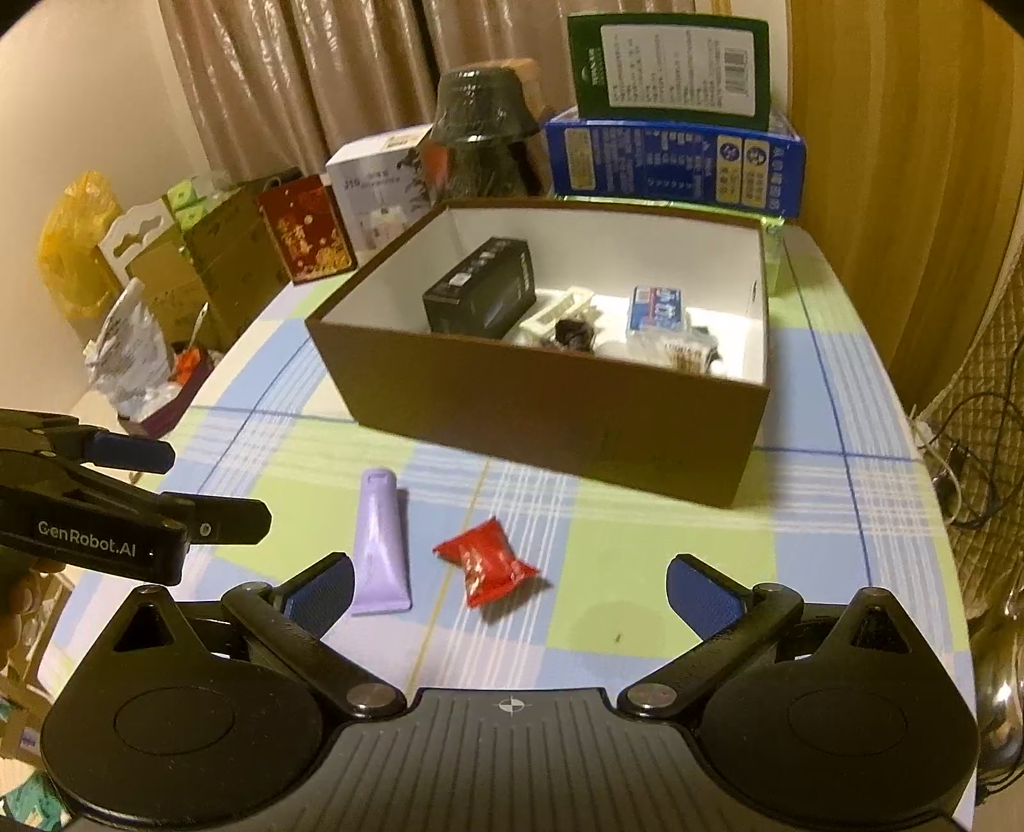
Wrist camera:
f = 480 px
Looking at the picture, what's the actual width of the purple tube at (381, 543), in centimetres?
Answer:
Approximately 3.8 centimetres.
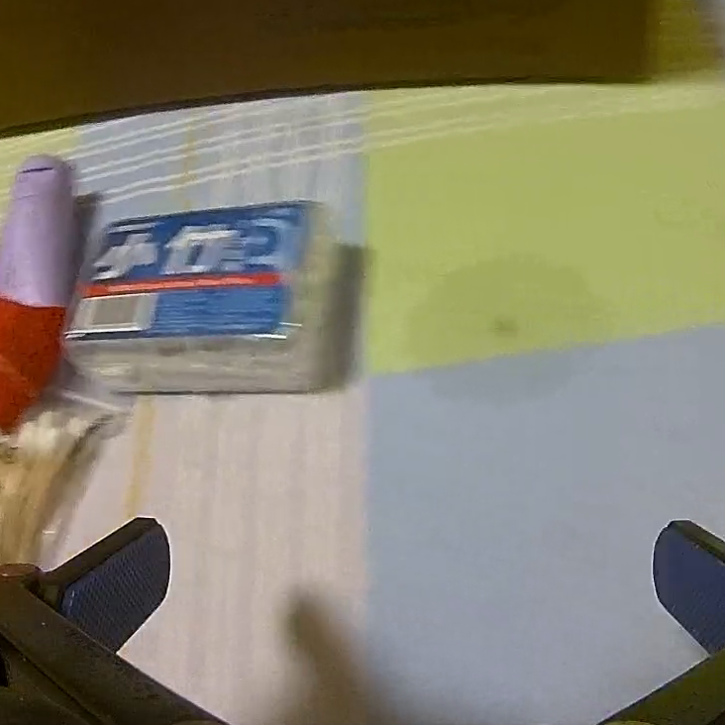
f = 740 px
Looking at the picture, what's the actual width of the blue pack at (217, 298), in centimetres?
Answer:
Approximately 5.7 centimetres.
